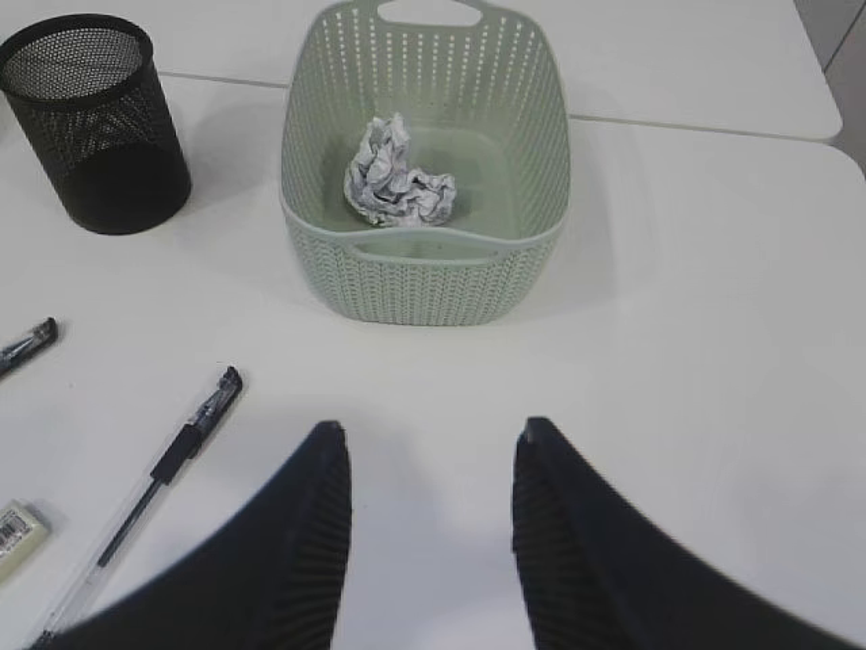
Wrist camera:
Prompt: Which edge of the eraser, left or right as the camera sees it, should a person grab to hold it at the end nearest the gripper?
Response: Right

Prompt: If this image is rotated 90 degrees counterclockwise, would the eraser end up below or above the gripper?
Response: Below

